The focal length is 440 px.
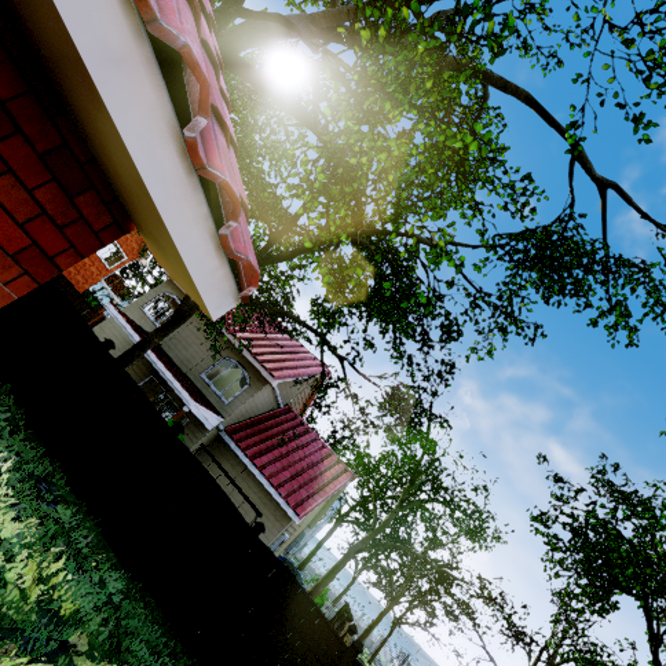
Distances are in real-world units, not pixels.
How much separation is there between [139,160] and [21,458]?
9.38m

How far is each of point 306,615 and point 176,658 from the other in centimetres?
239

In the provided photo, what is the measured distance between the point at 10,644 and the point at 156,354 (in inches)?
547

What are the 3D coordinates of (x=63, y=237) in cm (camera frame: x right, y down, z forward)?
(-139, -50, 237)

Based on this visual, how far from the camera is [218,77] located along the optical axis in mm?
2572

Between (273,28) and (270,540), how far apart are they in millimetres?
18125

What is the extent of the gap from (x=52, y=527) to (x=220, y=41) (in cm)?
1210

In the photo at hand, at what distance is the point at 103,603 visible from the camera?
7.68 m

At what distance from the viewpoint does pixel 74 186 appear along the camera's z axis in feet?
7.31

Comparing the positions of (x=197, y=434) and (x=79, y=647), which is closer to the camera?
(x=79, y=647)

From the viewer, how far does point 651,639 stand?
11408 mm

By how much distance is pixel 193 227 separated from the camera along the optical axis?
2067mm

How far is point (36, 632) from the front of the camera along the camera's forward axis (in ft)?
18.9

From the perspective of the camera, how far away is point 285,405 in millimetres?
24012

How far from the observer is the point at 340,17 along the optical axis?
43.6ft

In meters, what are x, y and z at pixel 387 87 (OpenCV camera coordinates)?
(1.15, -5.11, 9.09)

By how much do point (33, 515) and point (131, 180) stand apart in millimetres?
8325

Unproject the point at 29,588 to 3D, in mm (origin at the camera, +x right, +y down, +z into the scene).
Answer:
(-4076, 3447, 6204)

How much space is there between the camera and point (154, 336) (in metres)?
13.4

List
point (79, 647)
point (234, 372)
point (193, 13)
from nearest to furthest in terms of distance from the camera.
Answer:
point (193, 13), point (79, 647), point (234, 372)

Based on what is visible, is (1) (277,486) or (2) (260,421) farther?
(2) (260,421)

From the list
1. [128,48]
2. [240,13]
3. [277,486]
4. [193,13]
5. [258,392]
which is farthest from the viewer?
[258,392]

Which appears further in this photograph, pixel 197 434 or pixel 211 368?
pixel 211 368
